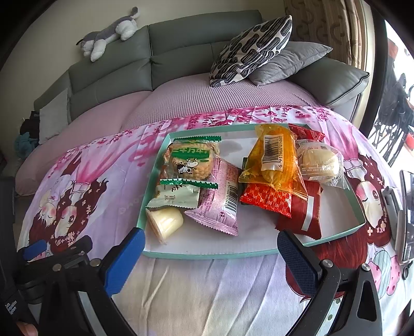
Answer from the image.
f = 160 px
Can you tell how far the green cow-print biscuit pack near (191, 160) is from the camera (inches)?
7.0 inches

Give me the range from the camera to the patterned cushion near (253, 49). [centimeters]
38.3 centimeters

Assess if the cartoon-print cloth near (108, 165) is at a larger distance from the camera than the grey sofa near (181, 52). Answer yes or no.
no

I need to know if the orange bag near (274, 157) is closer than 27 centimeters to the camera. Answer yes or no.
yes

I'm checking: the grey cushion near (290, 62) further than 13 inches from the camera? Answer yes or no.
yes

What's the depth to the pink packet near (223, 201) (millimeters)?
175 millimeters

